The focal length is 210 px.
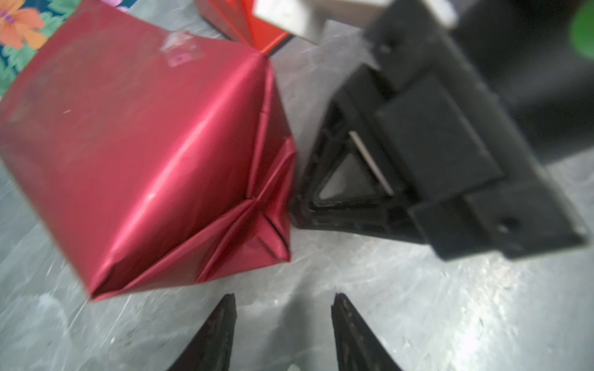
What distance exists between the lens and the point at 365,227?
0.332 ft

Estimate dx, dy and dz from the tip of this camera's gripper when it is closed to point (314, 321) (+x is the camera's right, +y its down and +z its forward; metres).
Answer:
(0.018, 0.025, 0.031)

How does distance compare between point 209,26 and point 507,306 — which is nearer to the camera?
point 507,306

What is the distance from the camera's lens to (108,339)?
0.155m

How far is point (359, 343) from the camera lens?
0.216ft

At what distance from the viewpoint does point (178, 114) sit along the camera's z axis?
104 mm

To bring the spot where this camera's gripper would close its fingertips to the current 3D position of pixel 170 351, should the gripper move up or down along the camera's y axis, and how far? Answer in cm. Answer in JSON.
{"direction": "down", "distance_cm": 5.3}

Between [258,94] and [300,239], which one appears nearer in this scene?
[258,94]

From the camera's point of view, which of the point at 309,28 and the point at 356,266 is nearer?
the point at 309,28

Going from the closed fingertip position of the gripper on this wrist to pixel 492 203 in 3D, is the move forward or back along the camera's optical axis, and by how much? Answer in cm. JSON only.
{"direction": "back", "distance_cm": 4.8}

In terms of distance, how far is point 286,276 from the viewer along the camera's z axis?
5.45 inches

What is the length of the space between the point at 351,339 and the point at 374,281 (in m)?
0.061

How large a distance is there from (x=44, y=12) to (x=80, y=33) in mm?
317

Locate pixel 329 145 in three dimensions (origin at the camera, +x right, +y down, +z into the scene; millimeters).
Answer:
(20, -18, 95)

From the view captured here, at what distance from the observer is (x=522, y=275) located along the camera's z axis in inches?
4.28

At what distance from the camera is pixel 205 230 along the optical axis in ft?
0.394

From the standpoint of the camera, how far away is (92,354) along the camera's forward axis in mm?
154

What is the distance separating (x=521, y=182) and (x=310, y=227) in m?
0.097

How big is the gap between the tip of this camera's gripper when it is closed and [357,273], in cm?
5.7

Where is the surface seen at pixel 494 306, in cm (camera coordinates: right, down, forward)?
(10.8, 5.8, 10.7)

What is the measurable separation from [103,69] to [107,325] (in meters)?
0.175

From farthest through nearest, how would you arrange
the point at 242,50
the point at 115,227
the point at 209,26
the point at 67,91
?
the point at 209,26 → the point at 67,91 → the point at 242,50 → the point at 115,227

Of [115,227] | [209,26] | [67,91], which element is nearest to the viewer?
[115,227]

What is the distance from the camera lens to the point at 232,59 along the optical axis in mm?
110

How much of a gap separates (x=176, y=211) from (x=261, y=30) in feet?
0.606

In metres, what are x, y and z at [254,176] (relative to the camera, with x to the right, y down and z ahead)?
(-0.021, -0.007, 0.140)

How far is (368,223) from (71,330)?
24.1cm
